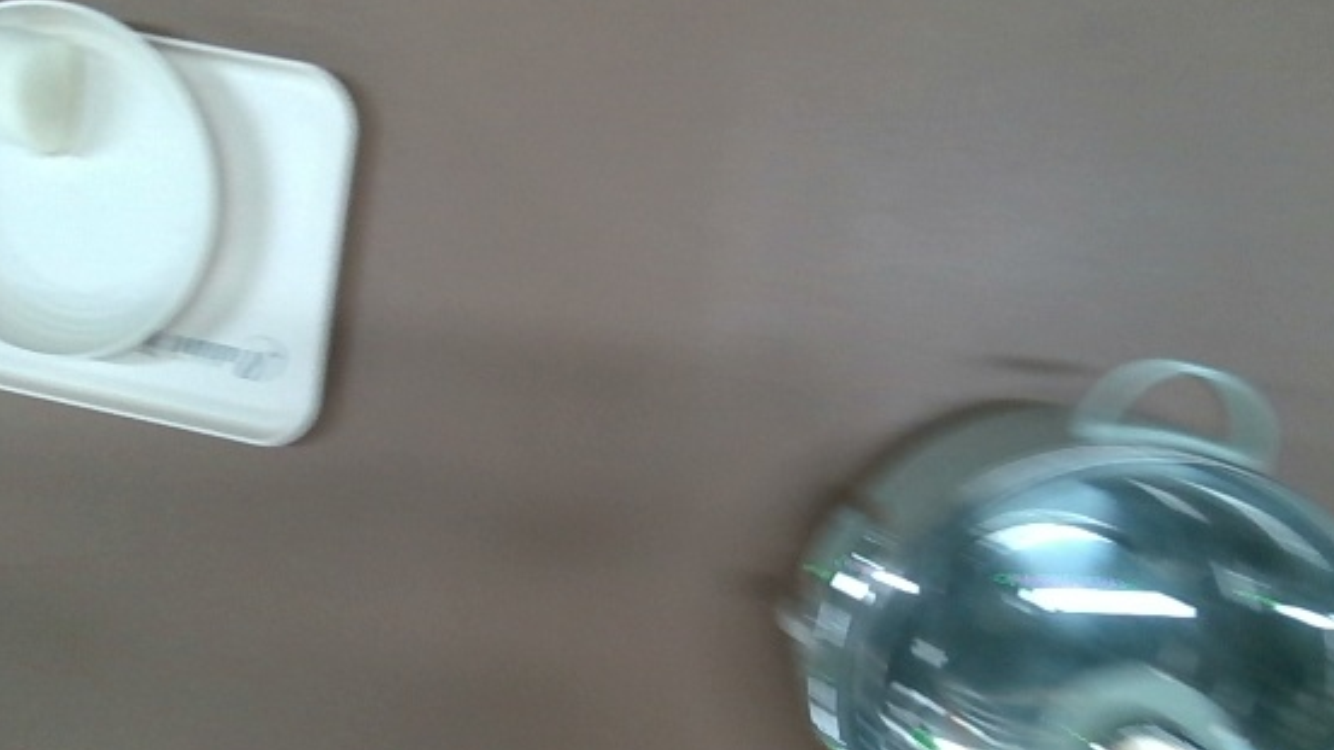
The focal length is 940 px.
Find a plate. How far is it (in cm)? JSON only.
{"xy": [59, 165], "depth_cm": 54.5}
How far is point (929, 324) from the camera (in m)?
0.512
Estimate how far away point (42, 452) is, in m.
0.583
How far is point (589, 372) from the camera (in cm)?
53.7
